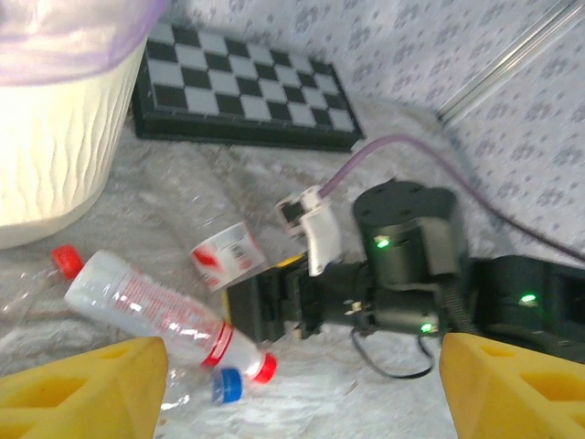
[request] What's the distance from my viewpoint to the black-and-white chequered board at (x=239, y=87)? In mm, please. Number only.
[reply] 517
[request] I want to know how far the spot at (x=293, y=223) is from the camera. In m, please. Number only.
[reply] 0.318
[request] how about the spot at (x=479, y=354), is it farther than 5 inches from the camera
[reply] No.
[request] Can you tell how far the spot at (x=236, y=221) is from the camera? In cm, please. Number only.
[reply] 45.6
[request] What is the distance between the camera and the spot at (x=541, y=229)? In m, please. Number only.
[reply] 0.748
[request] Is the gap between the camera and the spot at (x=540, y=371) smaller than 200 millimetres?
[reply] Yes.
